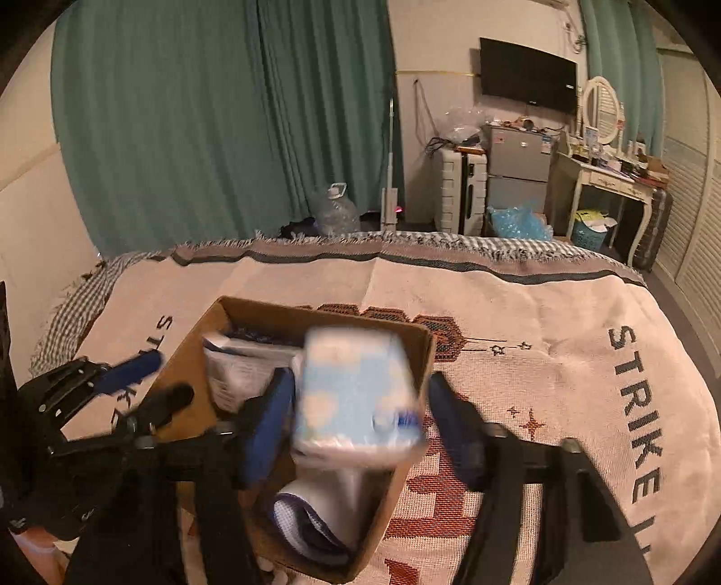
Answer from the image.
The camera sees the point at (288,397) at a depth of 100 millimeters.
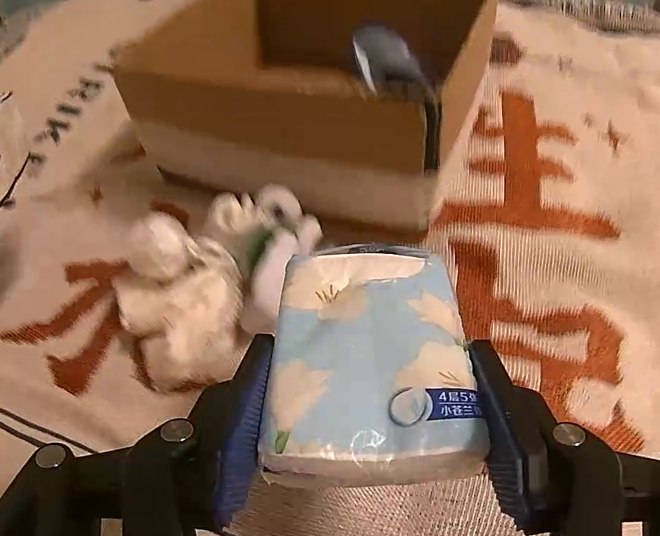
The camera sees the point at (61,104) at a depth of 422 millimeters.
